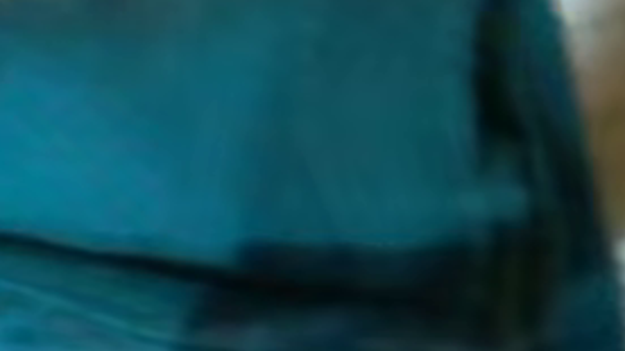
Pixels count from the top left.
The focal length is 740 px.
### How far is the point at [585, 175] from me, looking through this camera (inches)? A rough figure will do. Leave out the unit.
4

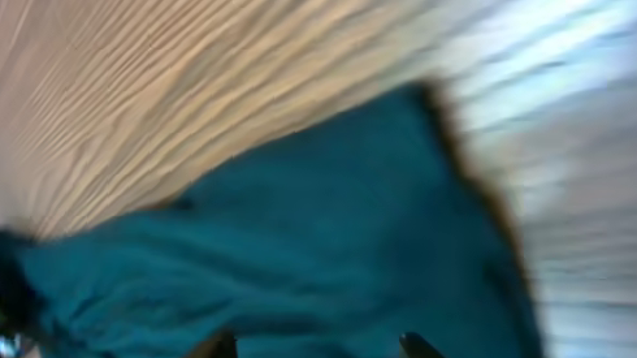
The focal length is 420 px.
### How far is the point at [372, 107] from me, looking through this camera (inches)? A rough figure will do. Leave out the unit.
6

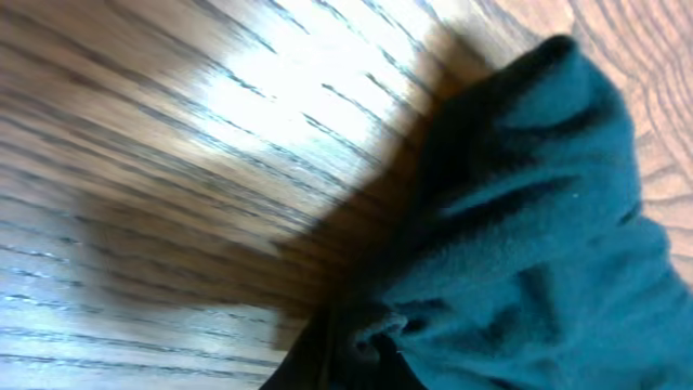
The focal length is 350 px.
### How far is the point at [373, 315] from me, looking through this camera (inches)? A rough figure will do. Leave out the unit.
3

